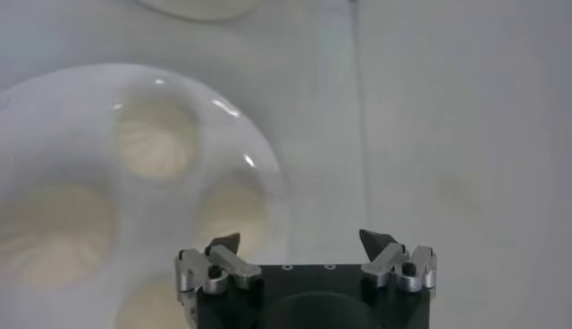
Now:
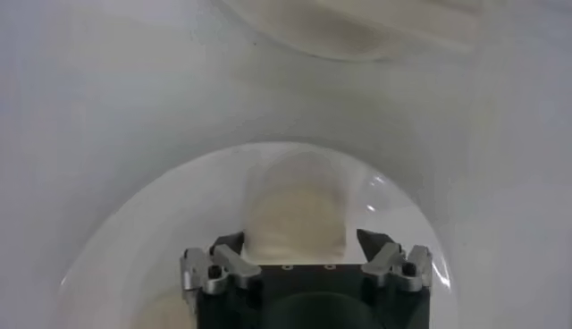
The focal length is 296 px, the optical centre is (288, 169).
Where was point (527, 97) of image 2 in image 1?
[313, 65]
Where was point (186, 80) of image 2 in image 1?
[37, 21]
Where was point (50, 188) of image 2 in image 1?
out of view
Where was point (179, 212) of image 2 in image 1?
[41, 123]
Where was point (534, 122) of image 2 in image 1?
[319, 82]
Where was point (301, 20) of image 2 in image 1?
out of view
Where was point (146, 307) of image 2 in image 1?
[10, 208]
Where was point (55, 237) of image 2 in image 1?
out of view
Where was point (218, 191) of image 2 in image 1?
[79, 108]
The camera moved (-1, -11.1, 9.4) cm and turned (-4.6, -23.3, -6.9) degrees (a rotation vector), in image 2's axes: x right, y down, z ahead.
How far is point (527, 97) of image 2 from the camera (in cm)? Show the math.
Match in image 1: (313, 65)
Lens distortion: small
With the camera's turn undone = (313, 65) rotated by (4.6, 23.3, 6.9) degrees = (467, 33)
Parallax in y = 33 - 97 = -64 px
Pixels from centre = 33 - 169 = -136 px
Depth = (focal length * move down - pixels from centre * move ahead) / parallax = (296 * (-11.1) - (-136) * 9.4) / (-64) = (-3285.6 - (-1278.4)) / (-64) = -2007.2 / (-64) = 31.4 cm
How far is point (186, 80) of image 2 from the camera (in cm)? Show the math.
Match in image 1: (37, 21)
Lens distortion: small
With the camera's turn undone = (37, 21) rotated by (4.6, 23.3, 6.9) degrees = (208, 5)
Parallax in y = 5 - 80 = -75 px
Pixels from centre = 5 - 169 = -164 px
Depth = (focal length * move down - pixels from centre * move ahead) / parallax = (296 * (-11.1) - (-164) * 9.4) / (-75) = (-3285.6 - (-1541.6)) / (-75) = -1744 / (-75) = 23.3 cm
